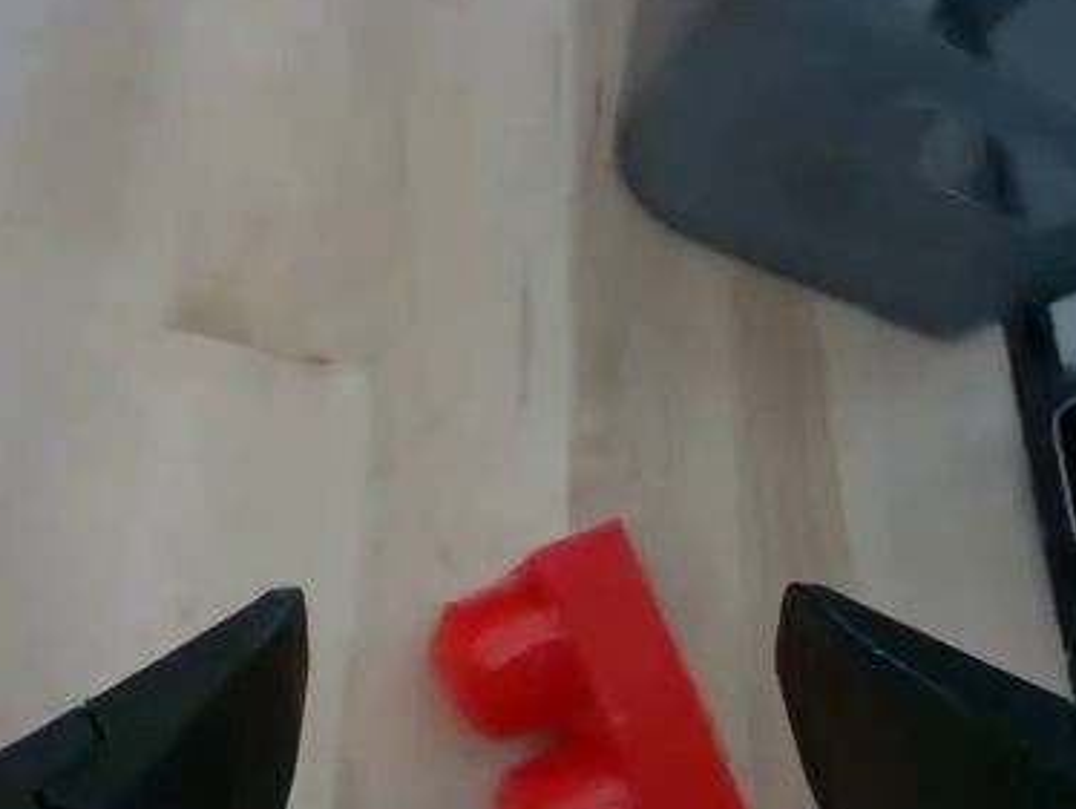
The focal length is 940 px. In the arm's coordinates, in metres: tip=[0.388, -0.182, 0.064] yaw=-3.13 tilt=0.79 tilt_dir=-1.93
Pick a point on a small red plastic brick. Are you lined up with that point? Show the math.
Small red plastic brick: at (556, 657)
Spot straight below the gripper: (382, 700)
Offset right in the image ≈ 0.023 m
Offset up in the image ≈ 0.006 m
Image right, in the arm's axes = (cos(yaw), sin(yaw)) = (cos(-3.13), sin(-3.13)) = (-1.000, -0.012)
Image up, in the arm's axes = (-sin(yaw), cos(yaw)) = (0.012, -1.000)
Move = offset right · image right + offset up · image up = 0.023 · (-1.000, -0.012) + 0.006 · (0.012, -1.000) = (-0.023, -0.006) m
Goal = tip + move = (0.388, -0.182) + (-0.023, -0.006) = (0.365, -0.188) m
Length of the move = √((-0.023)² + (-0.006)²) = 0.024 m
Lined up (within 0.02 m)? 0.024 ≥ 0.02, so no
